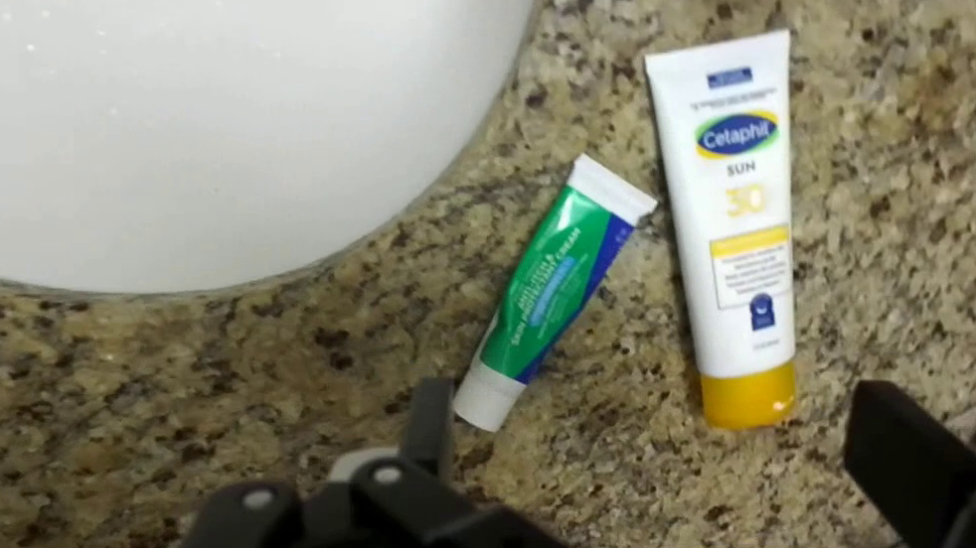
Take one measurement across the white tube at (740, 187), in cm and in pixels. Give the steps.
Physical size ≈ 15.9 cm
Edges: (716, 44), (780, 420)
Size in pixels = √((780 − 716)² + (420 − 44)²) = 381 px
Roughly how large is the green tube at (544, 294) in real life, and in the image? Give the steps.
Physical size ≈ 11.5 cm
Edges: (463, 420), (620, 177)
Size in pixels = √((620 − 463)² + (420 − 177)²) = 289 px
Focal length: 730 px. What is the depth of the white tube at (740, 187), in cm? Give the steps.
Depth = focal length × physical size ÷ size in pixels = 730 × 15.9 ÷ 381 = 30.5 cm
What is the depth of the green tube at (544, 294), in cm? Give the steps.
Depth = focal length × physical size ÷ size in pixels = 730 × 11.5 ÷ 289 = 29.0 cm
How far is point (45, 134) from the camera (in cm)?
25.6
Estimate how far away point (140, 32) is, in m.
0.252
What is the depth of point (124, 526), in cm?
30.4
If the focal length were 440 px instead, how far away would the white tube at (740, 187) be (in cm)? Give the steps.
Depth = focal length × physical size ÷ size in pixels = 440 × 15.9 ÷ 381 = 18.4 cm
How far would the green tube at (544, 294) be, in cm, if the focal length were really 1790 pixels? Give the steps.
Depth = focal length × physical size ÷ size in pixels = 1790 × 11.5 ÷ 289 = 71.2 cm
